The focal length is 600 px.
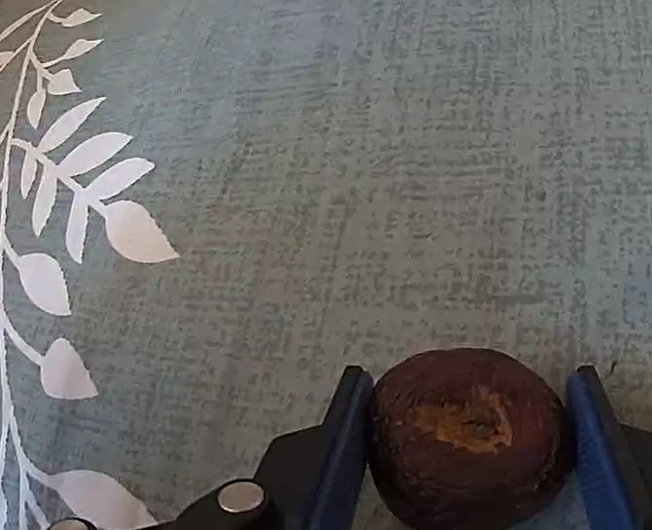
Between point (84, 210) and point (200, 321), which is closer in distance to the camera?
point (200, 321)

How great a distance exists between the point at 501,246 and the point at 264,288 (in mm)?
64

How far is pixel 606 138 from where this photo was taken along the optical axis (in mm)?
145

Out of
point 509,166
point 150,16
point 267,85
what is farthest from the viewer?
point 150,16

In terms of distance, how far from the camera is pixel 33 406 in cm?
17.4

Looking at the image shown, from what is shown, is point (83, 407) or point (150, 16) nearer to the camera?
point (83, 407)

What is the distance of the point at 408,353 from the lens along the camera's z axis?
5.46 inches

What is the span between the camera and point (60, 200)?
8.55 inches

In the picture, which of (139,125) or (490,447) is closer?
(490,447)

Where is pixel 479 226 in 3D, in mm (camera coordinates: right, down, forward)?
(39, -10, 147)

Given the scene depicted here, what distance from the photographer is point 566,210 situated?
141 mm

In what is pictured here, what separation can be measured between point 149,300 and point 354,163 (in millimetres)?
74

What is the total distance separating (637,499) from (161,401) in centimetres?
12.3

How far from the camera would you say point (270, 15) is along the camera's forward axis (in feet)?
0.736

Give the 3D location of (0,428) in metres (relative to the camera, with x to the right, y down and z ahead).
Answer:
(-0.112, 0.054, 0.175)

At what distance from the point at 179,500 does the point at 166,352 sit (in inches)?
1.65

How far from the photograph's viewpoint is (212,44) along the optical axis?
0.750 feet

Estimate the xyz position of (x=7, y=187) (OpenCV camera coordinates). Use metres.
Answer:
(-0.144, -0.031, 0.237)

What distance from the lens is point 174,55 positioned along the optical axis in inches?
9.22

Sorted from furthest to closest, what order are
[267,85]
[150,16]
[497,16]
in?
[150,16], [267,85], [497,16]

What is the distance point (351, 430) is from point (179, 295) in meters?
0.086

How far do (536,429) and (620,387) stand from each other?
0.095 ft

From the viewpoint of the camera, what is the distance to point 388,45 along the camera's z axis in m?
0.191
